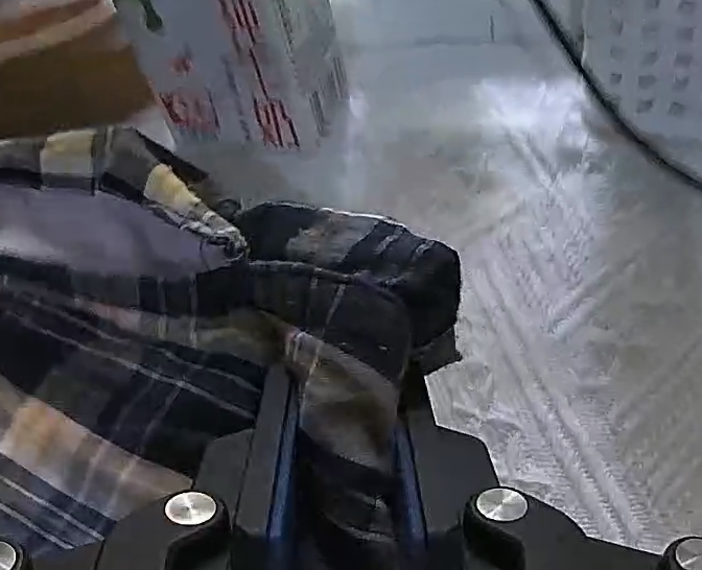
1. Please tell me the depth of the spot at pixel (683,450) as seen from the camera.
It's 131 mm away.
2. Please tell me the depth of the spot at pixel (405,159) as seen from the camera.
It's 210 mm away.
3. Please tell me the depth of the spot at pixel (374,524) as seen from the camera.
It's 95 mm away.
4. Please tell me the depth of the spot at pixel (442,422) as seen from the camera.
It's 152 mm away.
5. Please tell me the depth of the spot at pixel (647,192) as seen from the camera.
It's 178 mm away.
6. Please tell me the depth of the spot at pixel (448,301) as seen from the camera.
It's 108 mm away.
